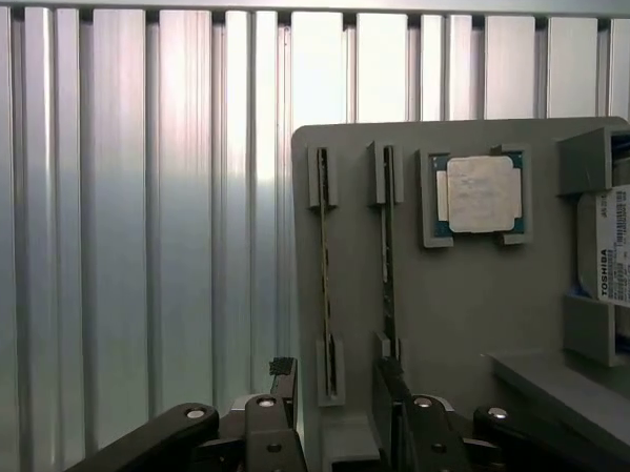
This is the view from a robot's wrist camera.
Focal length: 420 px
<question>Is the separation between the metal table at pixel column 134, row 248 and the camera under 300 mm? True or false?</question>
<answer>True.</answer>
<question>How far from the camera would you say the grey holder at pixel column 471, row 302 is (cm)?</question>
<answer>Its depth is about 24.9 cm.</answer>
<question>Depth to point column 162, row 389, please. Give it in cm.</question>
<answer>Point column 162, row 389 sits about 25.0 cm away.</answer>
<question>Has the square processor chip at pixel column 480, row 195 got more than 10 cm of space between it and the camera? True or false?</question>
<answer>True.</answer>
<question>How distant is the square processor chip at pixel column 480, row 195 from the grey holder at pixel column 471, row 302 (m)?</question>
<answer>roughly 0.064 m</answer>
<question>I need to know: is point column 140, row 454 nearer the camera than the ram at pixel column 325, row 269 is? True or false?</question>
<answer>True.</answer>
